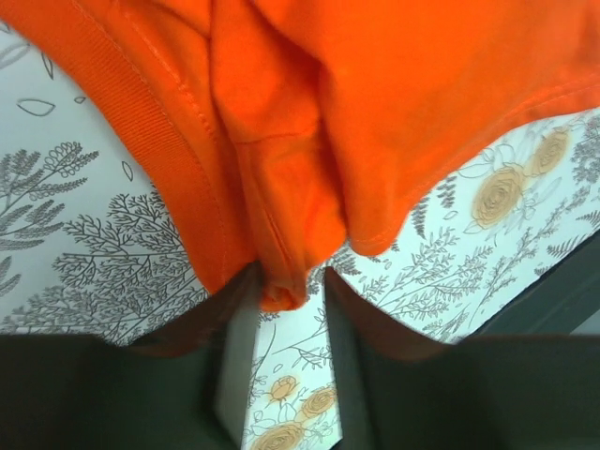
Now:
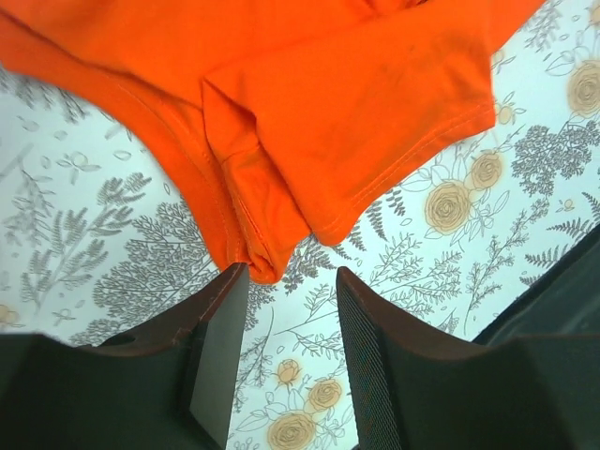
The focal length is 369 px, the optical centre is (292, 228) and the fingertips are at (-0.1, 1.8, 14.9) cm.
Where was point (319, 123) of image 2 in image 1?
[413, 90]
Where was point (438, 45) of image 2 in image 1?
out of view
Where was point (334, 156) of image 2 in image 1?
[413, 140]
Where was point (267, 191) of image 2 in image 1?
[306, 190]
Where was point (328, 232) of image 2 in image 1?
[374, 242]
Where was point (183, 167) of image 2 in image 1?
[162, 141]
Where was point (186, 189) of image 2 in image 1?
[164, 177]
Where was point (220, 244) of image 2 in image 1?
[213, 254]
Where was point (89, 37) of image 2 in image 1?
out of view
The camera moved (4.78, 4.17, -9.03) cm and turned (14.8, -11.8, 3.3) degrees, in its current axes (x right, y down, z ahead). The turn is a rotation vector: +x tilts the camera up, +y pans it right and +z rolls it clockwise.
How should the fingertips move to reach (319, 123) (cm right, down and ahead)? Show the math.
Same point in image 1: (413, 90)
Lens distortion: small
Without the rotation = (413, 90) rotated by (-14.8, 11.8, -3.3) degrees = (487, 175)
Parallax in x = 487 − 319 = 168 px
Pixels from centre = 487 − 292 = 195 px
Depth = (focal length × move right − pixels from centre × move ahead) ÷ parallax = (369 × 4.78 − 195 × (-9.03)) ÷ 168 = (1763.82 − (-1760.85)) ÷ 168 = 3524.67 ÷ 168 = 21.0 cm
Right of the camera = (x − centre x) × depth ÷ focal length = (319 − 292) × 21.0 ÷ 369 = 1.5 cm
Down from the camera = (y − centre y) × depth ÷ focal length = (123 − 228) × 21.0 ÷ 369 = -6.0 cm
Offset = (right, down, depth) − fingertips = (1.5, -6.0, 21.0) − (-0.1, 1.8, 14.9) = (1.6, -7.8, 6.1) cm
Between the fingers? no
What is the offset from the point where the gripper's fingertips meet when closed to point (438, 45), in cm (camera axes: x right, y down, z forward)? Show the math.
Same point in image 1: out of view, so can't triangulate
Depth by eye ≈ 22.2 cm
Right of the camera = (x − centre x) × depth ÷ focal length = (438 − 292) × 22.2 ÷ 369 = 8.8 cm
Down from the camera = (y − centre y) × depth ÷ focal length = (45 − 228) × 22.2 ÷ 369 = -11.0 cm
Offset = (right, down, depth) − fingertips = (8.8, -11.0, 22.2) − (-0.1, 1.8, 14.9) = (8.9, -12.8, 7.3) cm
Between the fingers? no
